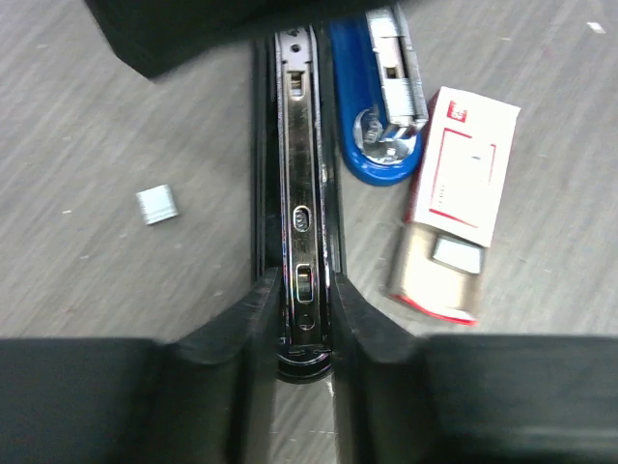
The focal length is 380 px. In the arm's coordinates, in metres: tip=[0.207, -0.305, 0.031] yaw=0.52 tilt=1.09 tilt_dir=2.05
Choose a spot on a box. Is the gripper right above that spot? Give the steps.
Box: at (451, 215)
Where the gripper would land: (303, 276)
Error right in the image ≈ 0.063 m
Error up in the image ≈ 0.028 m
Image right, in the arm's axes = (cos(yaw), sin(yaw)) = (cos(0.52), sin(0.52)) = (0.868, 0.497)
Image up, in the arm's axes = (-sin(yaw), cos(yaw)) = (-0.497, 0.868)
Move = error right × image right + error up × image up = 0.063 × (0.868, 0.497) + 0.028 × (-0.497, 0.868) = (0.041, 0.056) m
Goal = tip + move = (0.207, -0.305) + (0.041, 0.056) = (0.248, -0.249) m
Distance to move = √(0.041² + 0.056²) = 0.069 m
Lined up (within 0.02 m)? 0.069 ≥ 0.02, so no
